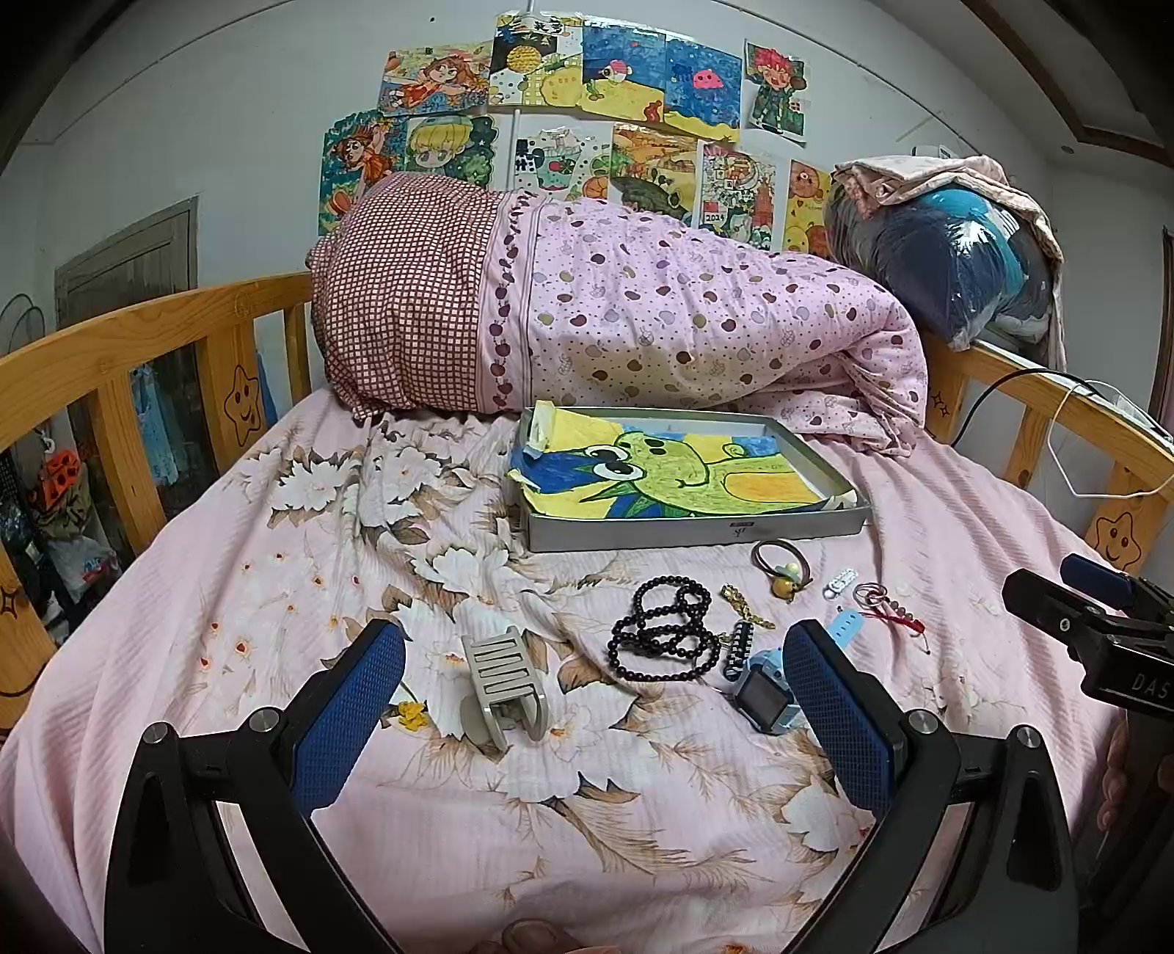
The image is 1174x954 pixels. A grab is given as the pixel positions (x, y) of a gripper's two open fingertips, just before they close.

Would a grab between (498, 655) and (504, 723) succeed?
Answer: No

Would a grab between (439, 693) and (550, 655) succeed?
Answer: Yes

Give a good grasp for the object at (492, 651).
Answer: [[458, 712], [553, 688]]

